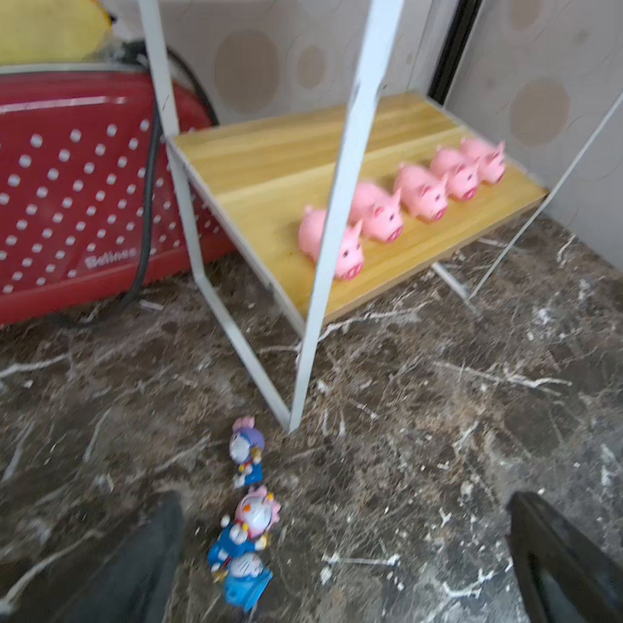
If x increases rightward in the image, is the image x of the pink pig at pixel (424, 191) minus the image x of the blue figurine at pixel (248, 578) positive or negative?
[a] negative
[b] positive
b
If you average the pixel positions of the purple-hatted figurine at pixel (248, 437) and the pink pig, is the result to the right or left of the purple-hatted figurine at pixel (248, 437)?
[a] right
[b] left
a
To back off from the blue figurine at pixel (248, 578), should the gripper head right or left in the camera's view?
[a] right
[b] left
a
